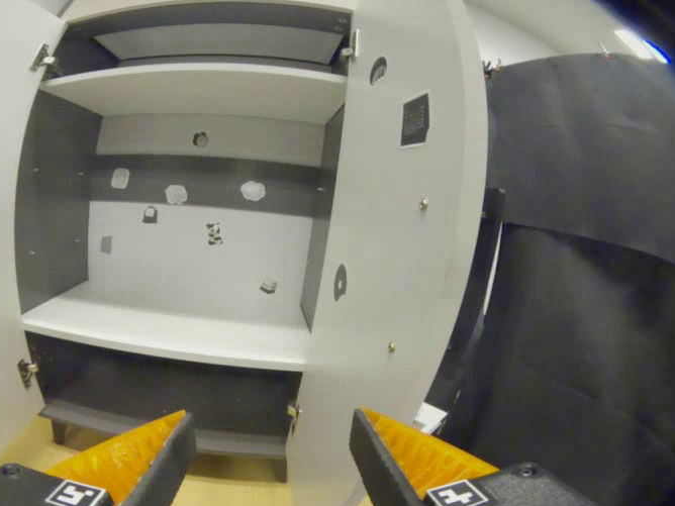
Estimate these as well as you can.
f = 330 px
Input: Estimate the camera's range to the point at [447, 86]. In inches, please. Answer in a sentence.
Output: The distance between the lens and the point at [447, 86] is 6.5 in.
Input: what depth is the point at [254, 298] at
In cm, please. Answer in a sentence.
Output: The point at [254, 298] has a depth from the camera of 63.7 cm.
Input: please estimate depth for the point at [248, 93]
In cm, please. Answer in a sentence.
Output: The distance between the lens and the point at [248, 93] is 46.4 cm.
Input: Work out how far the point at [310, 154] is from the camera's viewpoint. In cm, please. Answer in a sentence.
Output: The z-distance from the camera to the point at [310, 154] is 62.0 cm.
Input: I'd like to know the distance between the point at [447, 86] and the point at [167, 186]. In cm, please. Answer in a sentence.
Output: The point at [447, 86] and the point at [167, 186] sit about 56.3 cm from each other.
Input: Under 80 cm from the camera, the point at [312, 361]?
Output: Yes
